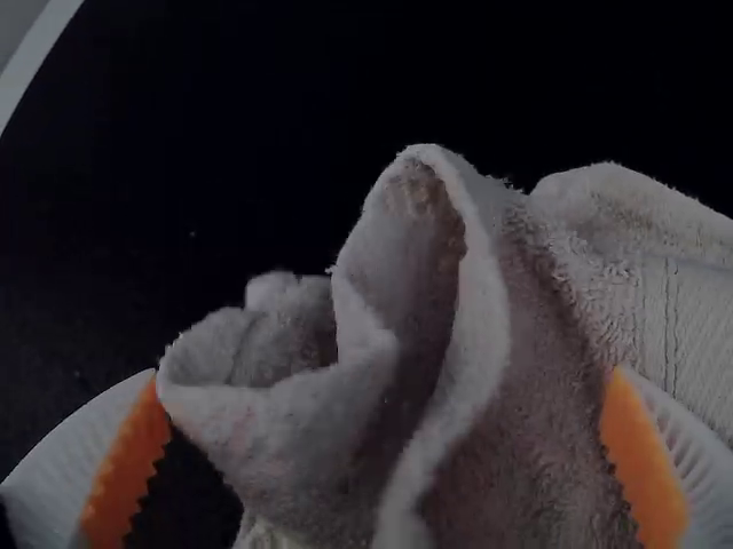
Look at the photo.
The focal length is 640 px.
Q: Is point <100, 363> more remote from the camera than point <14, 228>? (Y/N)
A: N
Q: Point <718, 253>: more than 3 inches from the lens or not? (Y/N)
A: Y
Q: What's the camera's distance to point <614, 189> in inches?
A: 6.0 inches
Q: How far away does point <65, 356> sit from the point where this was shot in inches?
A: 10.2 inches
